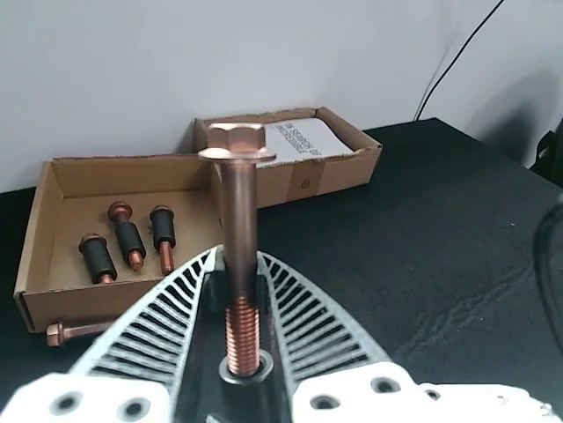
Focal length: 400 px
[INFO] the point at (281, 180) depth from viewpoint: 42.2 cm
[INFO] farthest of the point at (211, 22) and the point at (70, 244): the point at (211, 22)
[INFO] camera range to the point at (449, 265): 40.4 cm
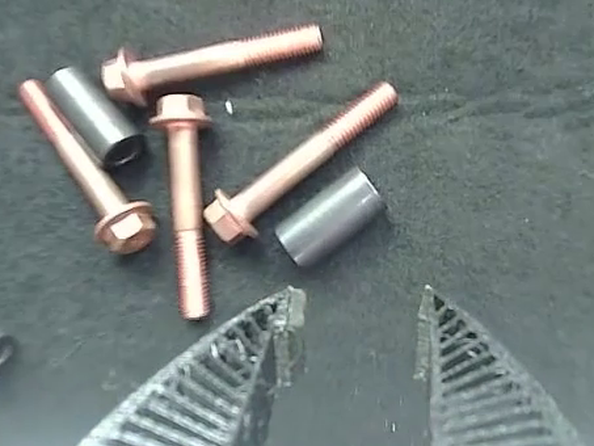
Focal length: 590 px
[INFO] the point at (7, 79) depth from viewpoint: 23.9 cm
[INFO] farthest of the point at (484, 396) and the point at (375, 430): the point at (375, 430)
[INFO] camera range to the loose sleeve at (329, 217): 19.6 cm
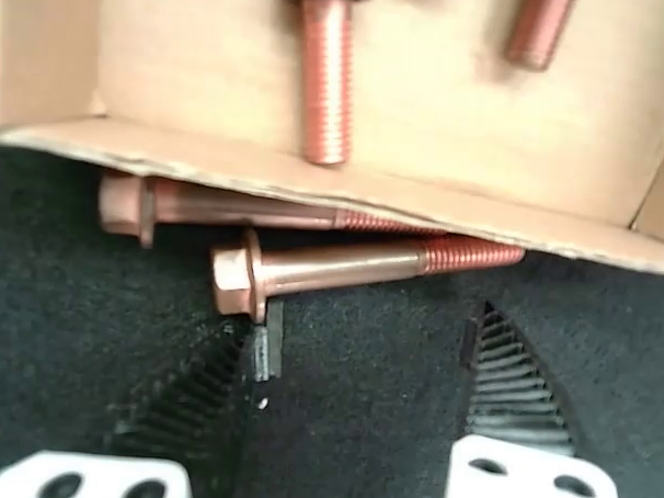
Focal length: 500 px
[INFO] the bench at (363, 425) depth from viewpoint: 15.7 cm
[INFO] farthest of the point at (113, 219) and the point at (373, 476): the point at (373, 476)
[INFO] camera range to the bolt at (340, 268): 12.8 cm
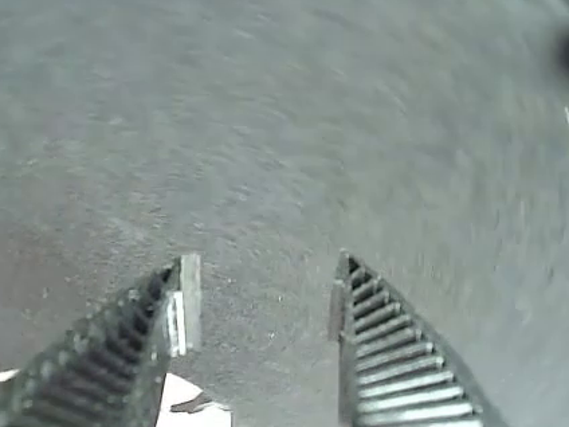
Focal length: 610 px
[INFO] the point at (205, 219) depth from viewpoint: 19.6 cm
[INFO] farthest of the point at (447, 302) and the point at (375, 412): the point at (447, 302)
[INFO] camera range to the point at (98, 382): 9.1 cm
